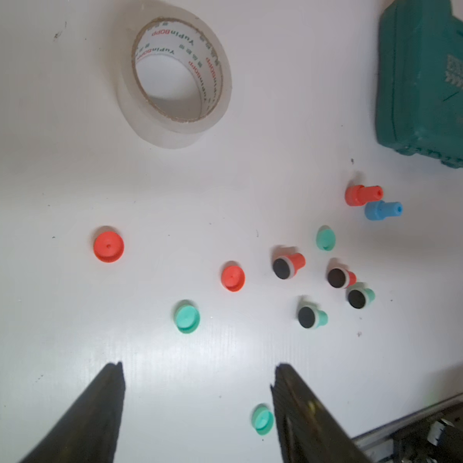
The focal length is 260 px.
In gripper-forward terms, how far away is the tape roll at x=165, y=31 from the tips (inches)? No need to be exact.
Close to 8 inches.
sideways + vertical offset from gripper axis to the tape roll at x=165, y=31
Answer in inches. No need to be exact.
Go 1 inch left and 5 inches up.
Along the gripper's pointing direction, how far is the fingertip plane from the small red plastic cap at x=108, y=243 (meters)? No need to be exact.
0.14 meters more.
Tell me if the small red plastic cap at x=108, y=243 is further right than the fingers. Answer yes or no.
No.
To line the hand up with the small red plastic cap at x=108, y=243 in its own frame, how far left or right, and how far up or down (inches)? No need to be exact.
You'd move 3 inches left and 1 inch down.
